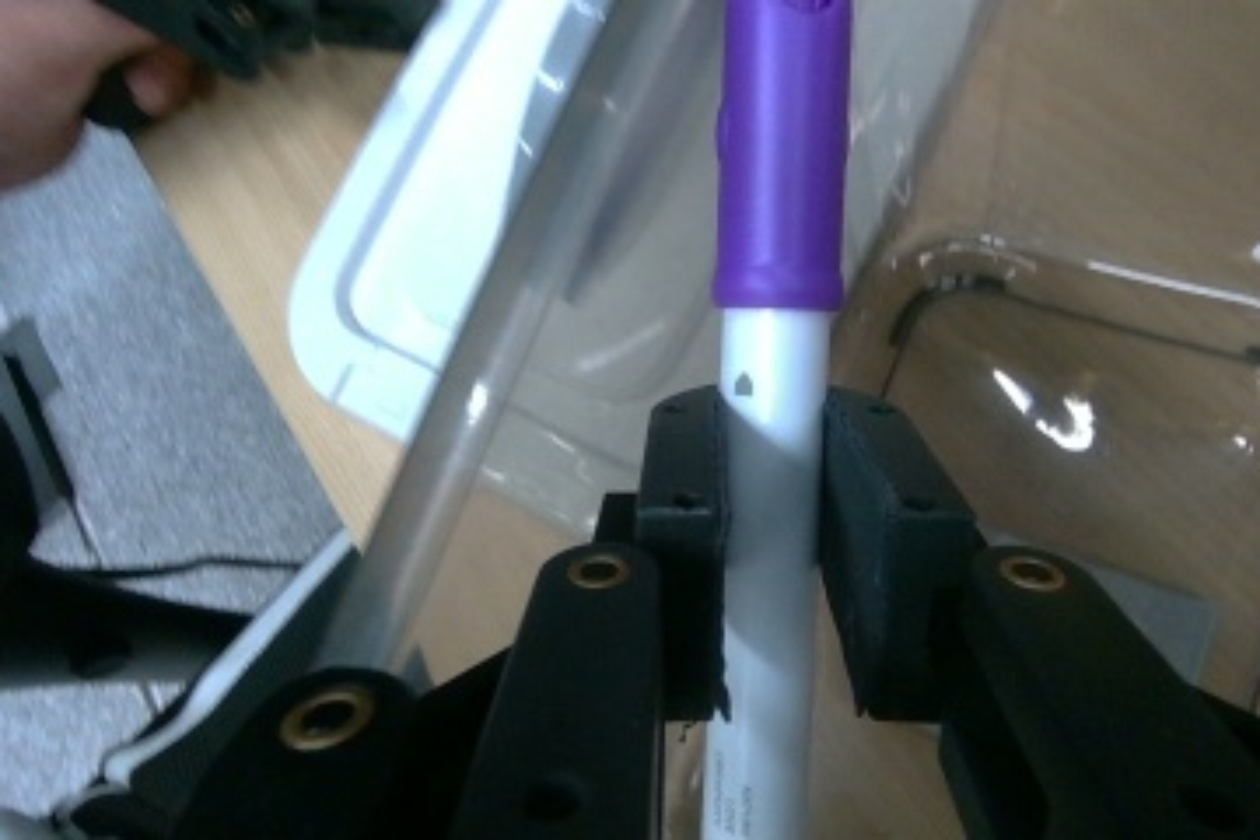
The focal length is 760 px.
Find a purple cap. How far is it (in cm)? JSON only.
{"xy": [785, 71], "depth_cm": 9.6}
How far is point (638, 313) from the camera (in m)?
0.218
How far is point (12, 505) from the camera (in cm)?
27.7
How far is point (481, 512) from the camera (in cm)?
22.5
